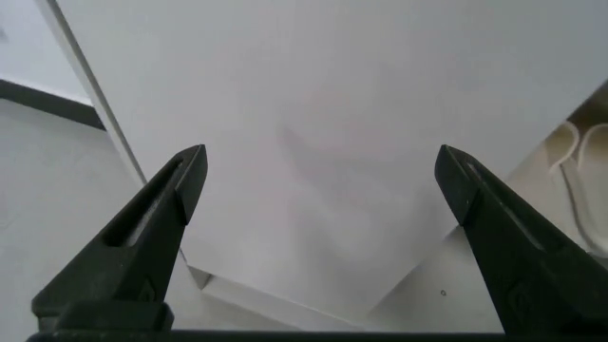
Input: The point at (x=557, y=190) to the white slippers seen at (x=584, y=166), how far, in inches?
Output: 1.4 inches
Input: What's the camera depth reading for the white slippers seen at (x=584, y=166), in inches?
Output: 10.2 inches
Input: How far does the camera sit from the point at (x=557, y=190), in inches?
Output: 11.3 inches
